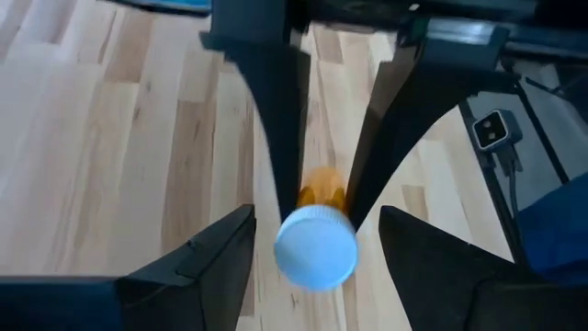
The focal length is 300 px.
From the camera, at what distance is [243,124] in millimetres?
357

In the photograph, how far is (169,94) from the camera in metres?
0.351

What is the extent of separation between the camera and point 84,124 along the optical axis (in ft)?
1.015

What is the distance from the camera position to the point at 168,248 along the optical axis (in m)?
0.278

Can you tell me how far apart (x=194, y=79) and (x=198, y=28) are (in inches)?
3.62

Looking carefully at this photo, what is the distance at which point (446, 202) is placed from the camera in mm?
380

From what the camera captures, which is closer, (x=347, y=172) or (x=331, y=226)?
(x=331, y=226)

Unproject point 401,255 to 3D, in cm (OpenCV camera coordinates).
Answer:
(3.2, 2.6, 9.0)

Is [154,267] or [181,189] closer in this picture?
[154,267]

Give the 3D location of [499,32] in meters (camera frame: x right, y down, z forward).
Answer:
(0.062, -0.041, 0.089)

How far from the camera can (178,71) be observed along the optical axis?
368 millimetres

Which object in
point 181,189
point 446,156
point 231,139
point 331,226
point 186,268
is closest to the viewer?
point 186,268

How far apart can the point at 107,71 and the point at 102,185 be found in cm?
14.5

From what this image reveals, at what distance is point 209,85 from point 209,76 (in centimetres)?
1.5

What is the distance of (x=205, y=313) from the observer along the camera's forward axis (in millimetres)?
59

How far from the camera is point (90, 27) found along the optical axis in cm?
36.5

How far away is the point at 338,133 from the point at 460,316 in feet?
1.082

